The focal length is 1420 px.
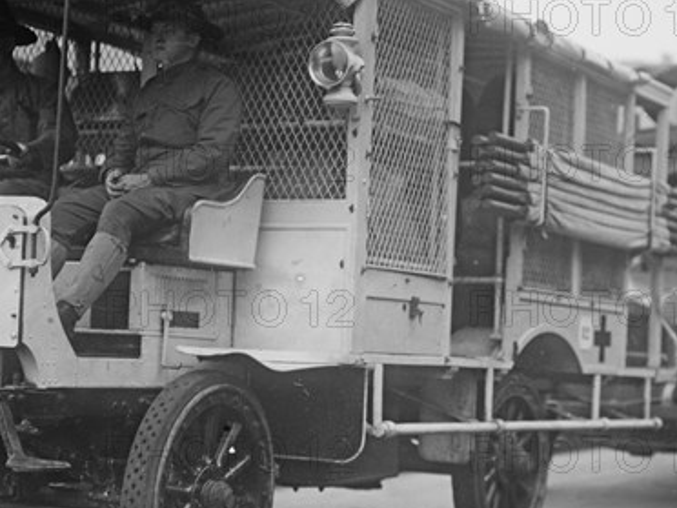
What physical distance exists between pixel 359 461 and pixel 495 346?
137cm

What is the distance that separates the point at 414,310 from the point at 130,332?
1.57m

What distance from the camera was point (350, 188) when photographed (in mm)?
6583

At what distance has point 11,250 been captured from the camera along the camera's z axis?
5525 mm

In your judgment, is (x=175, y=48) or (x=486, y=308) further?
(x=486, y=308)

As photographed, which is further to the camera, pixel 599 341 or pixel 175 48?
pixel 599 341

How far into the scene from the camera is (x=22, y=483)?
18.7 feet

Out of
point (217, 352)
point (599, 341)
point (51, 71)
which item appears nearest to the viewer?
point (217, 352)

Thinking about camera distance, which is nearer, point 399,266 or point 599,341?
point 399,266

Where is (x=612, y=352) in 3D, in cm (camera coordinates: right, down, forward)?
(173, 62, 906)

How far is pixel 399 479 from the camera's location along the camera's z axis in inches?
479

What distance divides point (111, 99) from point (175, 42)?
1123mm

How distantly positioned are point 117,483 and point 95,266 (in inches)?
38.4

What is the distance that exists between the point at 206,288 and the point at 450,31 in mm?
1930

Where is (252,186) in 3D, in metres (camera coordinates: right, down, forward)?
(-0.40, -0.32, 6.65)

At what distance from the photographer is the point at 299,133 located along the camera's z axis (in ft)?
22.6

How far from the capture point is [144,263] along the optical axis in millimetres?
6195

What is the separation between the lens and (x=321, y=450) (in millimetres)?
6494

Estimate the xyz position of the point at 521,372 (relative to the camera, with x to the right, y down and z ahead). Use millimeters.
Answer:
(1064, 689, 8342)

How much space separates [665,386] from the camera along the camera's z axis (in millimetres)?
10198

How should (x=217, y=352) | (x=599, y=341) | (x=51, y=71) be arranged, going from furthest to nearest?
(x=599, y=341) > (x=51, y=71) > (x=217, y=352)

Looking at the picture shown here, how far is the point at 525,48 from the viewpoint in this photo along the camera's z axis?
26.0 feet

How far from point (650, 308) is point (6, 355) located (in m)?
5.35
